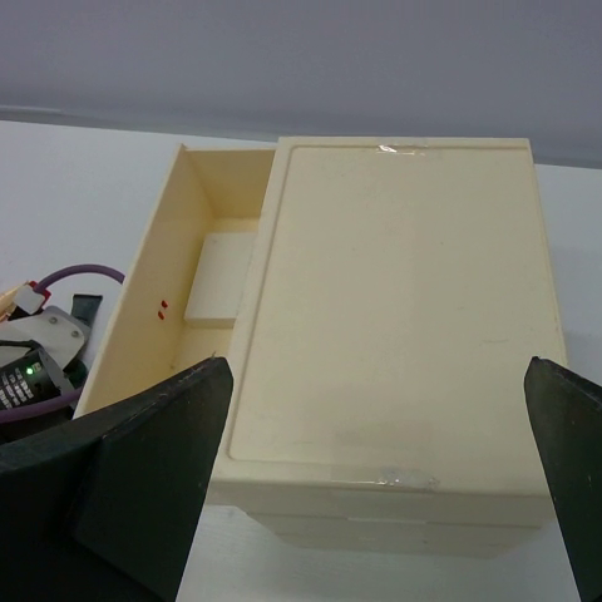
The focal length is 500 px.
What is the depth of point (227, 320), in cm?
32.3
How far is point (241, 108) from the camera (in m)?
0.692
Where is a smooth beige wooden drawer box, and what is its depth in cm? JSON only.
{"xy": [380, 341], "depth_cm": 24.8}
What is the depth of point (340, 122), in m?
0.683
